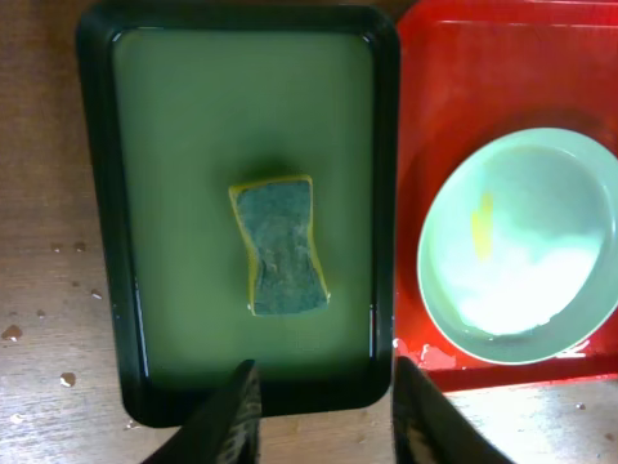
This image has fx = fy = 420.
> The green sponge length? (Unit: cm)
9.3 cm
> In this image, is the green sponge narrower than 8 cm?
Yes
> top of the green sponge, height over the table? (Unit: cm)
2.6 cm
